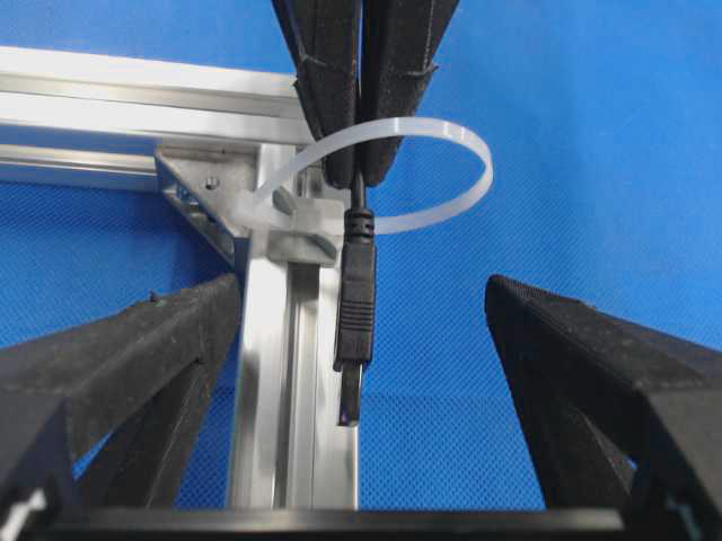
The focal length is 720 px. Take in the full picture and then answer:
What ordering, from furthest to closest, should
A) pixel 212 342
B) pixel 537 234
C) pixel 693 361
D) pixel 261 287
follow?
pixel 537 234
pixel 261 287
pixel 212 342
pixel 693 361

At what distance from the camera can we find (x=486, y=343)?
0.218 metres

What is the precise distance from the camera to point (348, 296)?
0.156 m

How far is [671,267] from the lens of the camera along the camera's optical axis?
9.59 inches

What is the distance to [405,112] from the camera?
0.547 feet

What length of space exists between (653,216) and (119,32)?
20.4cm

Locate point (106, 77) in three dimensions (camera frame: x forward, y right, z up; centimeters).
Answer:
(21.5, -7.2, 5.7)

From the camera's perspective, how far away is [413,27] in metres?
0.158

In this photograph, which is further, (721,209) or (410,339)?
(721,209)

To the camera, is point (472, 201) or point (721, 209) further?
point (721, 209)

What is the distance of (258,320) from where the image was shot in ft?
0.604

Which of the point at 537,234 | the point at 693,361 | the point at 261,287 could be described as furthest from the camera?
the point at 537,234

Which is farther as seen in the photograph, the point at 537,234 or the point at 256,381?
the point at 537,234

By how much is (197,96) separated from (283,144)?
1.28 inches

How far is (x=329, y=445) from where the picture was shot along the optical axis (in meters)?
0.170

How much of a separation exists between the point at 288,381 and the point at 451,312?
0.212 feet

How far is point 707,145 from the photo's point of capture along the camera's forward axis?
27.8 centimetres

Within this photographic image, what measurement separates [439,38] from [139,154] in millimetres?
102

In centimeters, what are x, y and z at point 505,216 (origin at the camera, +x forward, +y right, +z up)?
(24.5, 5.4, 1.7)

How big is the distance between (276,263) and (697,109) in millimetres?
196

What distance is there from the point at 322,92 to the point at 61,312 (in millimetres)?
102

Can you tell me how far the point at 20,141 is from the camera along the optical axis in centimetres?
21.0

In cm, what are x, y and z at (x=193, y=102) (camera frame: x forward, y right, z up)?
(21.8, -4.7, 5.0)
